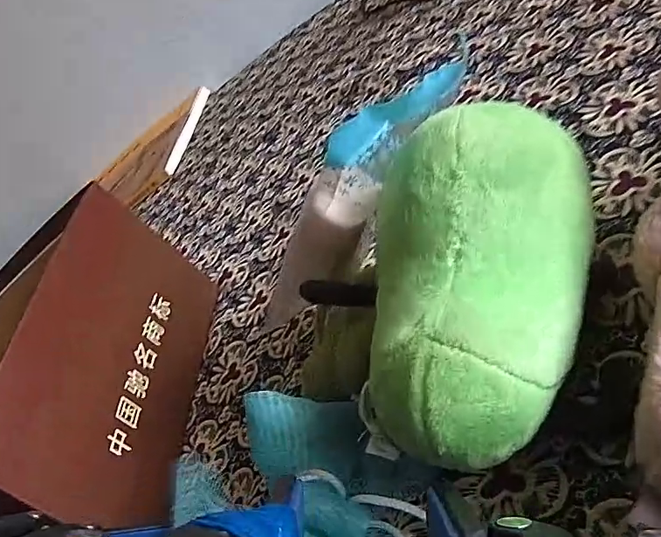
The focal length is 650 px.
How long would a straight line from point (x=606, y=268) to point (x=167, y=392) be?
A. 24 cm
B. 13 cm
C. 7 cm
A

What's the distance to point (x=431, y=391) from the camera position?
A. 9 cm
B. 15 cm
B

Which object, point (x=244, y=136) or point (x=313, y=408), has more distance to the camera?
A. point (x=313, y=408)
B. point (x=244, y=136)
B

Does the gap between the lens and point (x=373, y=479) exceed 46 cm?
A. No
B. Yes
A

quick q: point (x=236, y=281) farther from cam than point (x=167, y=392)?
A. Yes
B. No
A

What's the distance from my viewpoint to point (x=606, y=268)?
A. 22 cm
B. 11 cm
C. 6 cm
A

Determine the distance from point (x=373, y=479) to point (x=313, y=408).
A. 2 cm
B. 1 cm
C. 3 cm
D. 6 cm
C

